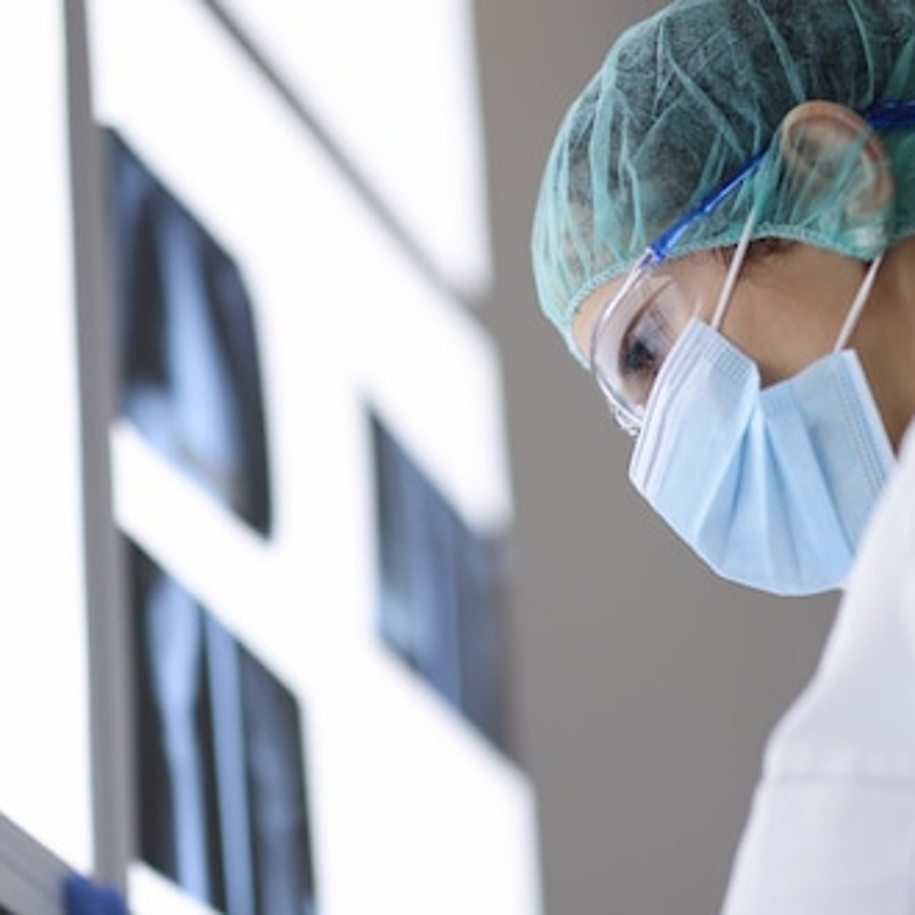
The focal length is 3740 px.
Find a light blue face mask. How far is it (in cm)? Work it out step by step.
Position in the image: (763, 458)
Endpoints: (700, 323), (827, 589)
Apparent span = √((827 - 700)² + (589 - 323)²) = 295 px
Real span ≈ 12.5 cm
Distance from the camera = focal length · real span / apparent span = 3740 · 12.5 / 295 = 158.5 cm
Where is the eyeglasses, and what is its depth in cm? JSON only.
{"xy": [672, 300], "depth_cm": 158.9}
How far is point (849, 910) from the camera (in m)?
1.296
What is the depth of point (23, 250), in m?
1.922
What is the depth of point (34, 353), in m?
1.912
